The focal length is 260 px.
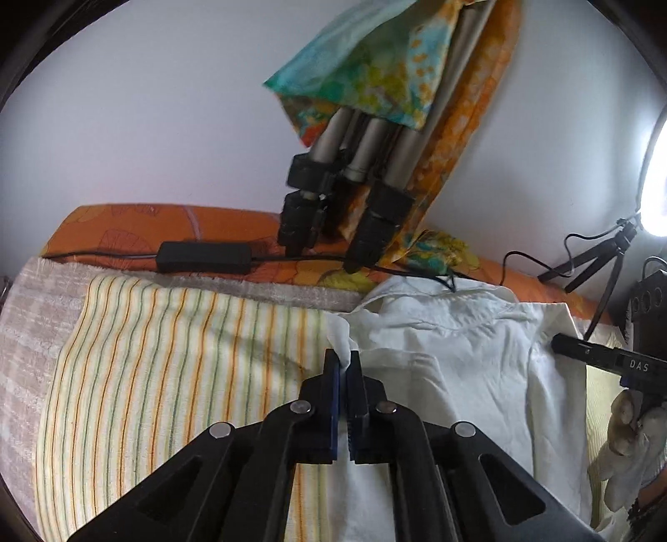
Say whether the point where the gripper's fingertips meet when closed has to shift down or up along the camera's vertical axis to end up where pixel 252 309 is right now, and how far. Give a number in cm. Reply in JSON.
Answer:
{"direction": "up", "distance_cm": 2.3}

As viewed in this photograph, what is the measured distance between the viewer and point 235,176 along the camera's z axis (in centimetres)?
18.4

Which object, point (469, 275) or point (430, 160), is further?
point (469, 275)

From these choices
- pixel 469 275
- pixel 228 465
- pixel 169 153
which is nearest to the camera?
pixel 228 465

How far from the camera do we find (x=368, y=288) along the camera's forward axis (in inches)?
7.25

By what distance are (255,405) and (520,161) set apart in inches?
11.25

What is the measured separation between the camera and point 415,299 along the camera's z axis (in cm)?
17.0

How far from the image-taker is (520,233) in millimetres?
247

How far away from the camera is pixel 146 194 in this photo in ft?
0.583

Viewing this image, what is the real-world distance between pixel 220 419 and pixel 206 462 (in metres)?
0.056

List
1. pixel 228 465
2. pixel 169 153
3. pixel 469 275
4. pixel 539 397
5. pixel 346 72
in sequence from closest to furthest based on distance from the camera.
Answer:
pixel 228 465
pixel 346 72
pixel 539 397
pixel 169 153
pixel 469 275

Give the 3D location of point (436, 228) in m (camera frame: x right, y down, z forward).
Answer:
(0.102, -0.061, 0.243)

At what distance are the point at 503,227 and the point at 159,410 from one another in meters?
0.339

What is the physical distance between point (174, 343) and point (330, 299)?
0.323ft

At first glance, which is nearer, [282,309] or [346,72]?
[346,72]

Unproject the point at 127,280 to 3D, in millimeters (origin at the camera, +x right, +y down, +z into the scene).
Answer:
(-127, -5, 118)

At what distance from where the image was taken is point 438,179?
150 mm

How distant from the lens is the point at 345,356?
0.377 feet

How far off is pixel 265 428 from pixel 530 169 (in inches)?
11.43

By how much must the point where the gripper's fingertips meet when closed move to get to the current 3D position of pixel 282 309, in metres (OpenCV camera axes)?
(-0.030, -0.022, 0.014)

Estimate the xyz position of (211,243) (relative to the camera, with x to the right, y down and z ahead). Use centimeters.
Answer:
(-8.7, -3.1, 16.2)

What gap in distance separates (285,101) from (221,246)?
10.4 cm

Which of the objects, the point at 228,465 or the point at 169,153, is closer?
the point at 228,465

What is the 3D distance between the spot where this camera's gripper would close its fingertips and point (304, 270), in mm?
72

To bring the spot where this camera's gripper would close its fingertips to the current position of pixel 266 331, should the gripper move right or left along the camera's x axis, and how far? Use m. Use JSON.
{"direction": "left", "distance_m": 0.038}

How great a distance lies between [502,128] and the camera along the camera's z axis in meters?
0.152

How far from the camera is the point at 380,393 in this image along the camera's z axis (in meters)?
0.085
